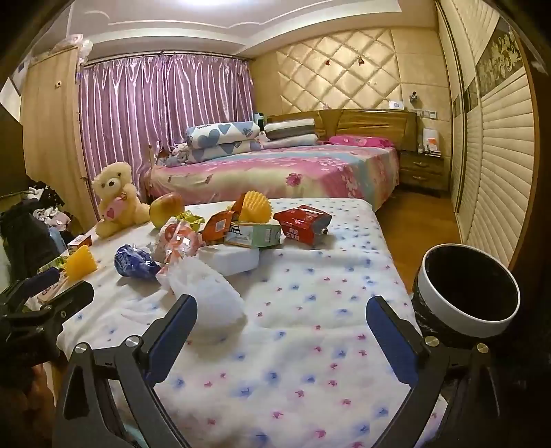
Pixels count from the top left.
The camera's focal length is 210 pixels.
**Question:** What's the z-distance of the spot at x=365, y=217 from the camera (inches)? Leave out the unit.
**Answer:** 14.3

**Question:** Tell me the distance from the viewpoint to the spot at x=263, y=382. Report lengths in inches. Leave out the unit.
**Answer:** 5.3

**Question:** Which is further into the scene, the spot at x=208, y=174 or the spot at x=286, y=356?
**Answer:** spot at x=208, y=174

